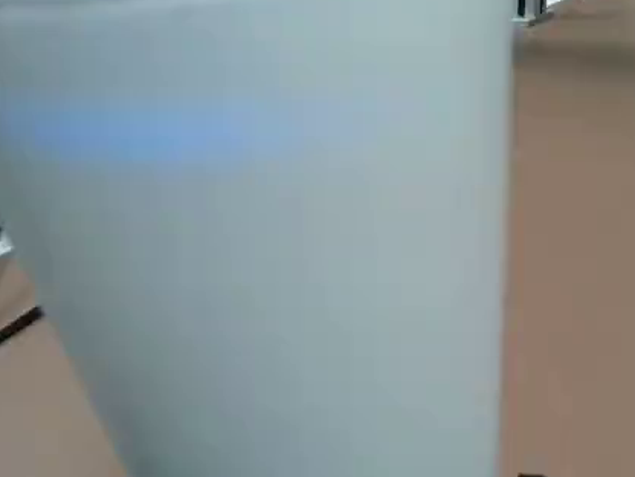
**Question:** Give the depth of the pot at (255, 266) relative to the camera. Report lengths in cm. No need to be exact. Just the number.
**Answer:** 7

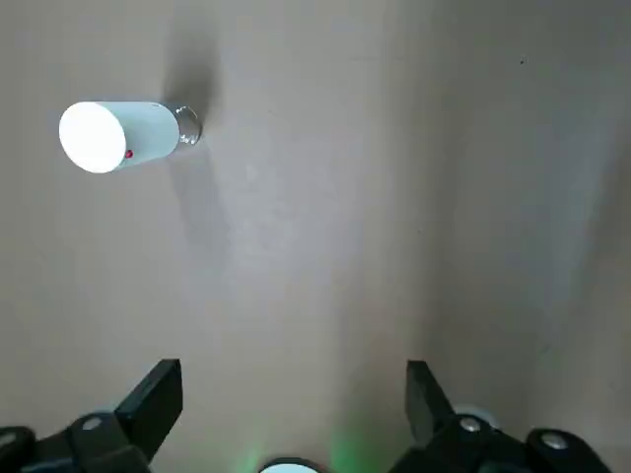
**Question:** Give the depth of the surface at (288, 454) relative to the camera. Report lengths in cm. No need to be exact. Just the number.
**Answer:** 67

